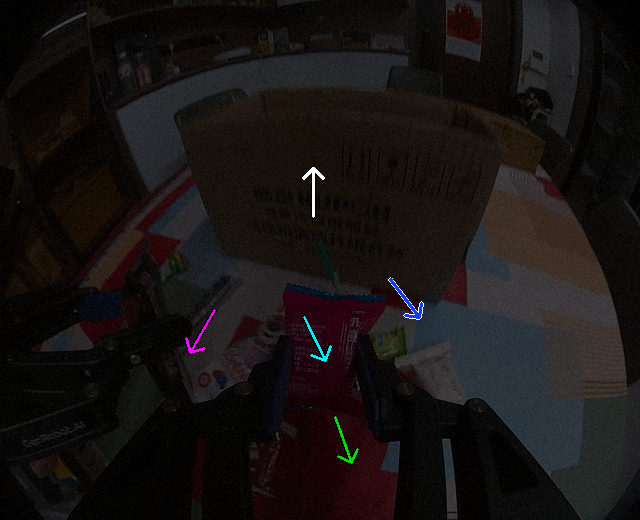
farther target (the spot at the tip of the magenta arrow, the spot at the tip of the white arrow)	the spot at the tip of the magenta arrow
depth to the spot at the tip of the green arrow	134 millimetres
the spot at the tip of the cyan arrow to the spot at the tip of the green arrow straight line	97 millimetres
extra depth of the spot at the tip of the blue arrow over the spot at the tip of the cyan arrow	96 millimetres
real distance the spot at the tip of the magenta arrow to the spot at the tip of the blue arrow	208 millimetres
